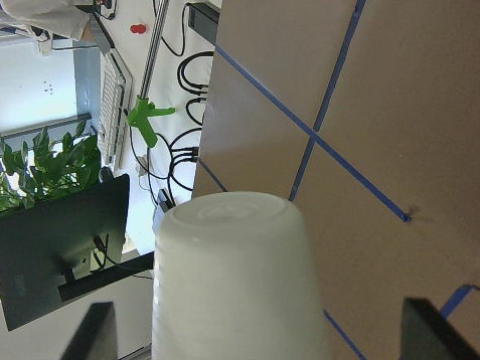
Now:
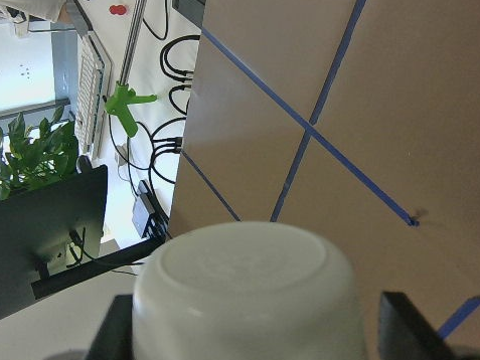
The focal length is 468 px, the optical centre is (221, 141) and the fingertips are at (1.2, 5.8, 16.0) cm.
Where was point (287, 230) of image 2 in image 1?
[263, 196]
